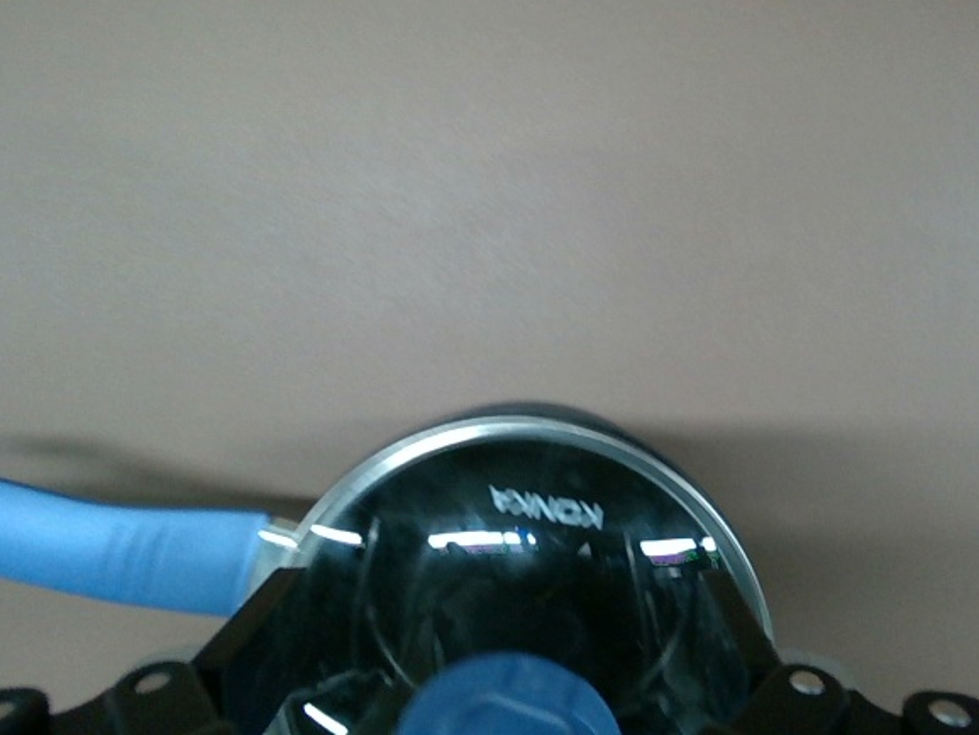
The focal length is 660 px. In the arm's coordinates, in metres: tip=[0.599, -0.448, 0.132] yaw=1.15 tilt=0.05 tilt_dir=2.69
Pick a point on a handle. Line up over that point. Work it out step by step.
Handle: at (132, 556)
Spot straight below the gripper: (515, 523)
Offset right in the image: about -0.137 m
Offset up in the image: about -0.015 m
Image right, in the arm's axes = (cos(yaw), sin(yaw)) = (cos(1.15), sin(1.15)) = (0.408, 0.913)
Image up, in the arm's axes = (-sin(yaw), cos(yaw)) = (-0.913, 0.408)
Move = offset right * image right + offset up * image up = -0.137 * (0.408, 0.913) + (-0.015) * (-0.913, 0.408) = (-0.042, -0.131) m
New position = tip + move = (0.599, -0.448) + (-0.042, -0.131) = (0.557, -0.579) m
Length of the move = sqrt((-0.042)^2 + (-0.131)^2) = 0.138 m
Lined up to begin with (within 0.02 m)? 0.138 >= 0.02, so no
